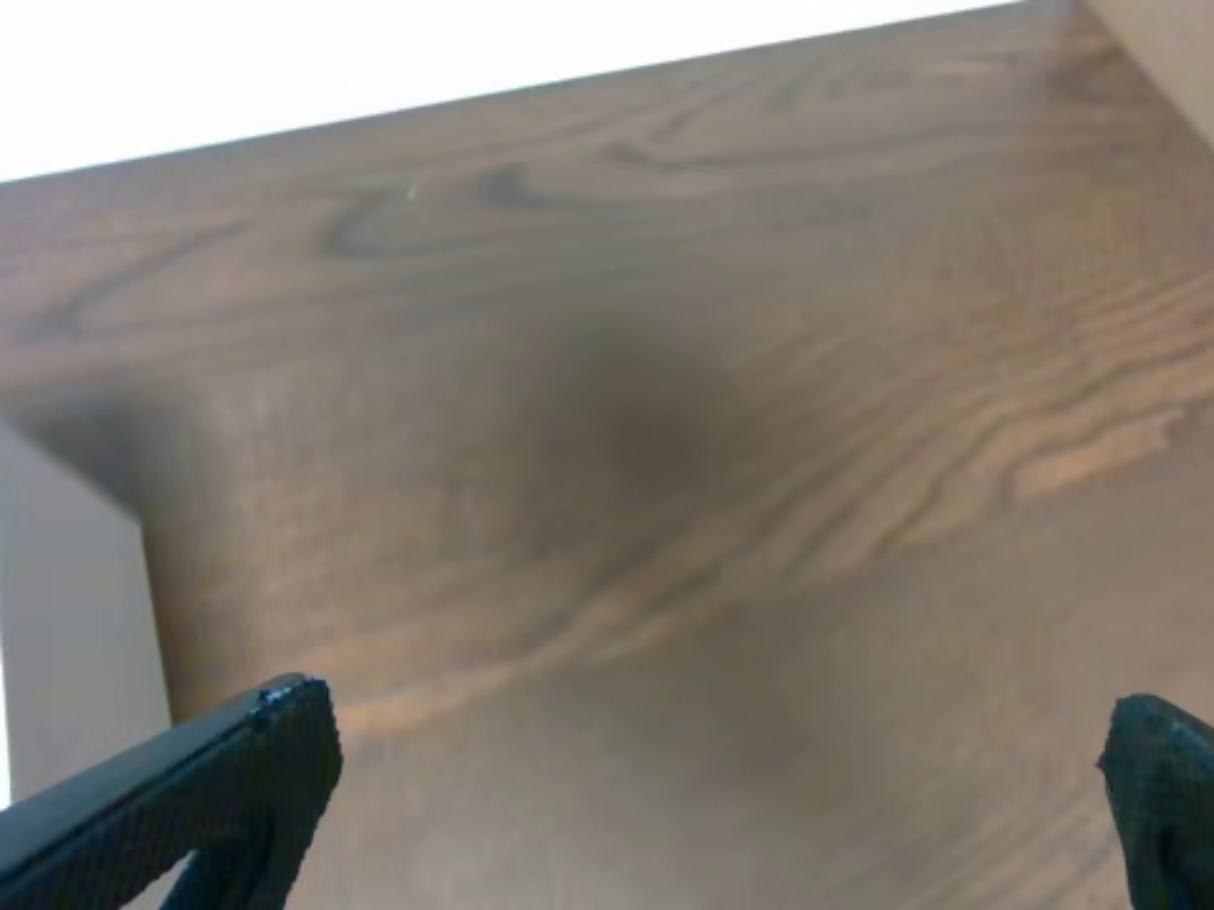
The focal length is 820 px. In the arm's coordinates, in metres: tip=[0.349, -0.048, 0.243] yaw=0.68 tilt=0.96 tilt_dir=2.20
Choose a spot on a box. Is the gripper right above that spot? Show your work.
Box: pixel (16, 527)
Where the gripper would land: (665, 873)
Offset right in the picture ≈ -0.212 m
Offset up in the picture ≈ 0.089 m
Picture right, in the arm's axes = (cos(yaw), sin(yaw)) = (cos(0.68), sin(0.68)) = (0.778, 0.629)
Picture up, in the arm's axes = (-sin(yaw), cos(yaw)) = (-0.629, 0.778)
Move = offset right × picture right + offset up × picture up = -0.212 × (0.778, 0.629) + 0.089 × (-0.629, 0.778) = (-0.221, -0.064) m
New position = tip + move = (0.349, -0.048) + (-0.221, -0.064) = (0.128, -0.112) m
Distance to move = √((-0.221)² + (-0.064)²) = 0.230 m
Lined up (within 0.02 m)? 0.230 ≥ 0.02, so no
